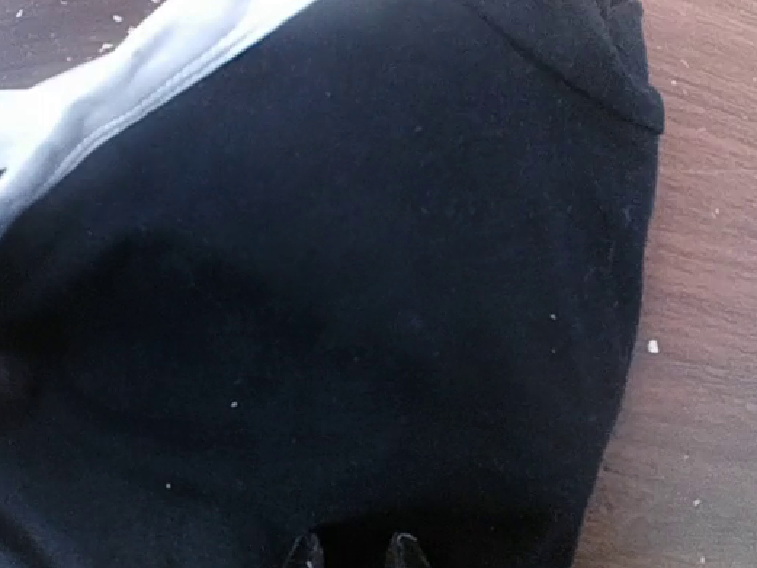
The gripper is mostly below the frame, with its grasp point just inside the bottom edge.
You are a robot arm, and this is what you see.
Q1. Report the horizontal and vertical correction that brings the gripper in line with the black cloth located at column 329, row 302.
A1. Shift it 0.5 cm left and 4.7 cm up.

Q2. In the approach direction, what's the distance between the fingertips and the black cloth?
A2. Estimated 2.3 cm.

